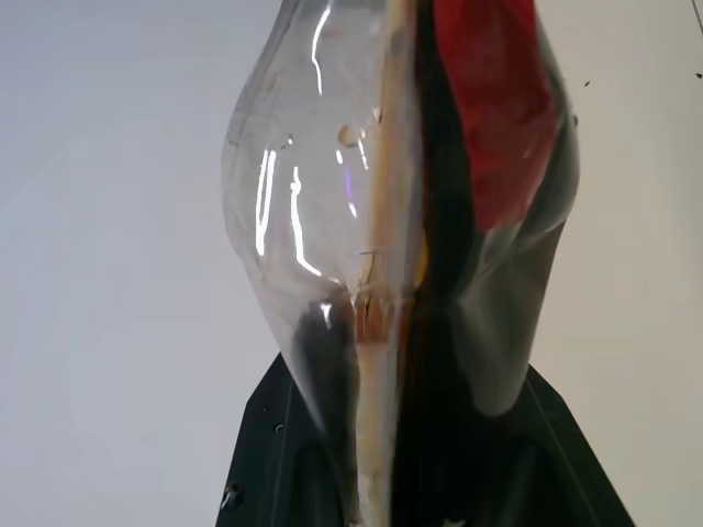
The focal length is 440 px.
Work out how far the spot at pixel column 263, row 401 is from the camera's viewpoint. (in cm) 7.2cm
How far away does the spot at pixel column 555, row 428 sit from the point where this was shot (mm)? 68mm
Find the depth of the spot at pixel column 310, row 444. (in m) 0.064m
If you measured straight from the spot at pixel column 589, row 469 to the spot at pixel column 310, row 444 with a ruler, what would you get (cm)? 4.1cm
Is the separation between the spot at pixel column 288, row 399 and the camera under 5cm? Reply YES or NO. NO
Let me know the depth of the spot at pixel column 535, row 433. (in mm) 68mm
